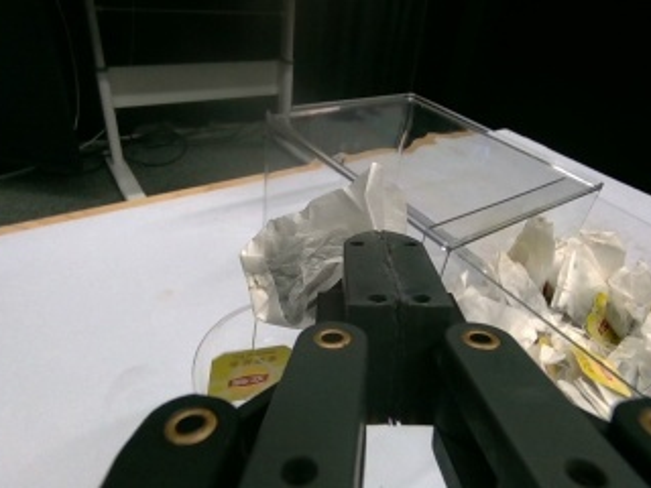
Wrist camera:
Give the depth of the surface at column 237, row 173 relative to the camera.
1799 millimeters
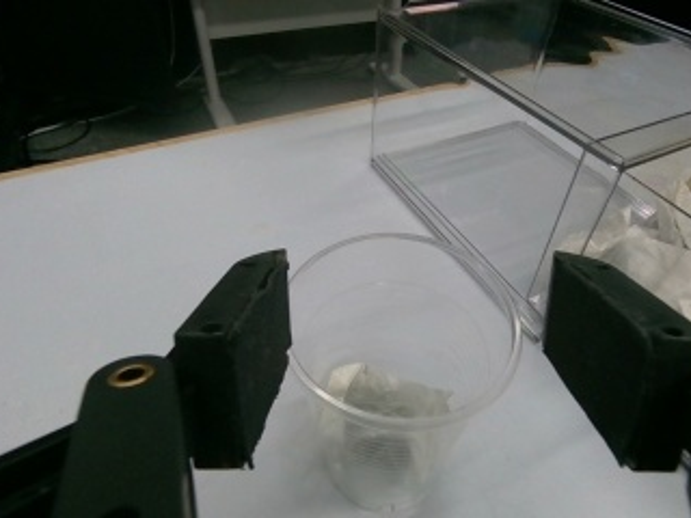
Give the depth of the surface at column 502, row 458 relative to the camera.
198 millimeters
